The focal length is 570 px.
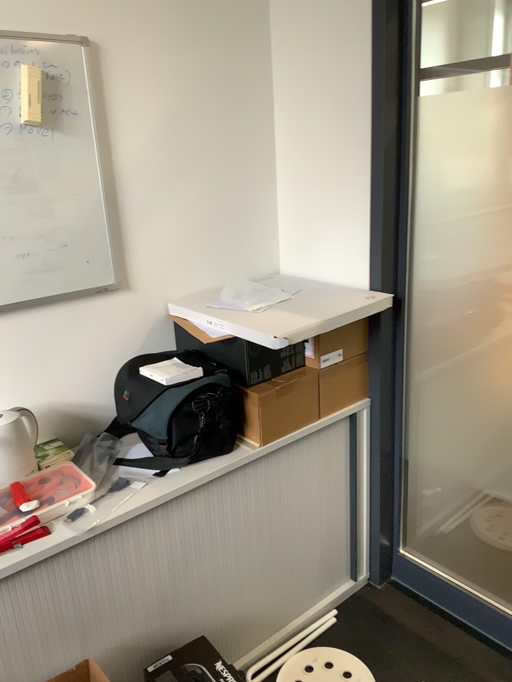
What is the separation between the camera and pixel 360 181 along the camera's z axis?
181cm

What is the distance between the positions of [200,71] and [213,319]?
0.81 m

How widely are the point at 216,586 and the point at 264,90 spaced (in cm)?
165

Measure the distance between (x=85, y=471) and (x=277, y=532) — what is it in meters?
0.67

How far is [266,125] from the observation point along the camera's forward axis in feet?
6.66

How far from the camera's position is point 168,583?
159cm

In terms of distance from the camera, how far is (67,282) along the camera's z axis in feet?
5.42

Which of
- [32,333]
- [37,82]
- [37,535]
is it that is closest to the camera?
[37,535]

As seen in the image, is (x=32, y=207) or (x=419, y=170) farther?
(x=419, y=170)

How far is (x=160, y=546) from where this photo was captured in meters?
1.54

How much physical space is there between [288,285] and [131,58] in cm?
85

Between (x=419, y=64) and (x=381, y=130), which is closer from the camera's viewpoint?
(x=381, y=130)

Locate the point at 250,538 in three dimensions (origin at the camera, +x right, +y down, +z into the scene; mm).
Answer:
(-13, 642, 1780)

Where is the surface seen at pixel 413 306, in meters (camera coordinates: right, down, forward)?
(0.56, -0.10, 2.00)

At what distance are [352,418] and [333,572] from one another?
598mm

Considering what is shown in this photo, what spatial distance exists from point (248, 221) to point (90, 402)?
0.84m

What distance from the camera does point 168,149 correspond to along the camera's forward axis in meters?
1.79

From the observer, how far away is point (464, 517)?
101 inches

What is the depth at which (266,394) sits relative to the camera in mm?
1699

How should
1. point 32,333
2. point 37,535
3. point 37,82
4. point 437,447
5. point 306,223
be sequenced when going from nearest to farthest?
point 37,535
point 37,82
point 32,333
point 306,223
point 437,447

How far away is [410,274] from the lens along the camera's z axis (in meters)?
1.88

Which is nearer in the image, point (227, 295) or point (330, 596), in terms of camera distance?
point (227, 295)

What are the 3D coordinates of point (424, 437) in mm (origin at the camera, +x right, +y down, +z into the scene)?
(746, 457, 2504)
